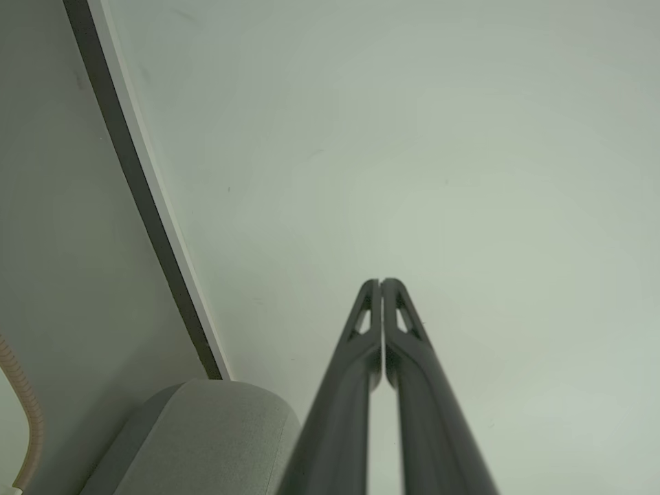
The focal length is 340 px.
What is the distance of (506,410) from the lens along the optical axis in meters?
0.908

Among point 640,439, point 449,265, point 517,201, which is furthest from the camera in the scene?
point 640,439

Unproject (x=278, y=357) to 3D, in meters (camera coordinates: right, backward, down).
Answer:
(-0.139, -0.921, 0.297)

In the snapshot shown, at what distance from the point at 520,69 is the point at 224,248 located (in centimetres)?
65.1

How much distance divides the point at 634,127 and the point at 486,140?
9.67 inches

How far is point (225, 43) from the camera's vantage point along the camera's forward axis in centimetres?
55.7

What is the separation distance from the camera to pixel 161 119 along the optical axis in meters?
0.637

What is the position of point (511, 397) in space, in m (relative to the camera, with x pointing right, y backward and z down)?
(0.516, -0.878, 0.427)

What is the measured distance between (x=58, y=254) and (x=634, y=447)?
1598 millimetres

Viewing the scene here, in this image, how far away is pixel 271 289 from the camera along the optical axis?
0.802m

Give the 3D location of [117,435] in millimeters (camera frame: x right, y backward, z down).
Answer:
(-409, -670, 363)

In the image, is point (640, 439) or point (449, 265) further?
point (640, 439)

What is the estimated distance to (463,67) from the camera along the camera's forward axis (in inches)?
20.13

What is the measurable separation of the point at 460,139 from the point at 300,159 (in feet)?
0.940

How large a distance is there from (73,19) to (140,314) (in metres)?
0.530

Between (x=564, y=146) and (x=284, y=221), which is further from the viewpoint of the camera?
(x=284, y=221)

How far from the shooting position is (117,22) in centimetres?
56.7

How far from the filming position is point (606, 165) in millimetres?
536

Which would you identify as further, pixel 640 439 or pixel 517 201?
pixel 640 439

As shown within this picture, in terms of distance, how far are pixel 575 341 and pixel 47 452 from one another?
1060mm

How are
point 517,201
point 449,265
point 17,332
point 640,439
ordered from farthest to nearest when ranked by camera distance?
point 640,439 > point 449,265 > point 517,201 > point 17,332

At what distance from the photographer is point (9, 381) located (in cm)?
34.9

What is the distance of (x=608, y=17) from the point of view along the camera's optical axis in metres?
0.437
